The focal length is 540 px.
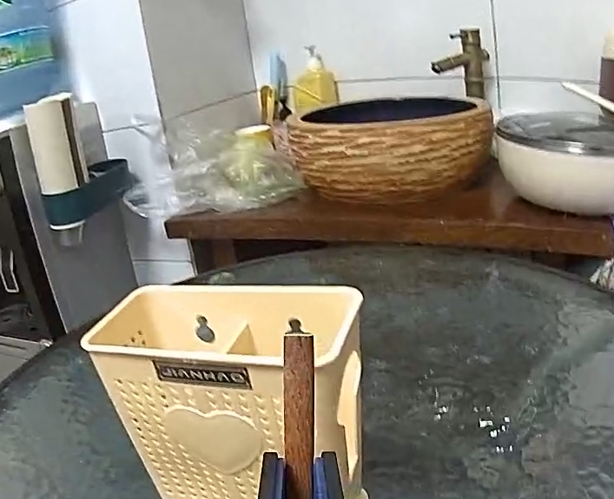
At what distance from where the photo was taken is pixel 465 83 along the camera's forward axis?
1080 mm

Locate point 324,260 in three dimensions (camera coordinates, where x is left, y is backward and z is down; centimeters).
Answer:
(-2.4, -72.7, 1.5)

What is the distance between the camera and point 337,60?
1238 mm

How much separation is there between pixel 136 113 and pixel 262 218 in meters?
0.35

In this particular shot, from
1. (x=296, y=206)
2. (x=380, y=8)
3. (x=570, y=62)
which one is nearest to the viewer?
(x=296, y=206)

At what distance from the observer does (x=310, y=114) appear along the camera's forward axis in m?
1.08

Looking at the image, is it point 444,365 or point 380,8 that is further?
point 380,8

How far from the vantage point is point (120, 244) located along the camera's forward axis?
114.0 centimetres

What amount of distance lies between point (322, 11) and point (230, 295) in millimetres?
1076

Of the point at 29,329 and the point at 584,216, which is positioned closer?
the point at 584,216

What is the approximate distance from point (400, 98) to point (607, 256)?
1.968 feet

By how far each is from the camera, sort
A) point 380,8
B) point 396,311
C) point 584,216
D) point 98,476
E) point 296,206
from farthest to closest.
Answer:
1. point 380,8
2. point 296,206
3. point 584,216
4. point 396,311
5. point 98,476

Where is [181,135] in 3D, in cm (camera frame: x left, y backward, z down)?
(24.4, -102.5, -22.9)

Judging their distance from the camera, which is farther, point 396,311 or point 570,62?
point 570,62

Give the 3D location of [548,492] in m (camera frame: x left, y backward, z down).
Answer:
(-0.170, -0.315, 0.162)

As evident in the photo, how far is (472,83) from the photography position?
106.9 centimetres

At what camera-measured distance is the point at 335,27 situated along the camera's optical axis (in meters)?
1.21

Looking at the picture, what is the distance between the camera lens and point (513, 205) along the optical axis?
2.790ft

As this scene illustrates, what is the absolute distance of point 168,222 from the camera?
1.01 metres

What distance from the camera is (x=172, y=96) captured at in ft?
3.37

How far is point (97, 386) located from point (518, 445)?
40.8 centimetres

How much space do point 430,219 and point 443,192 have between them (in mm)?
113

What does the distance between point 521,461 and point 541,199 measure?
1.774ft
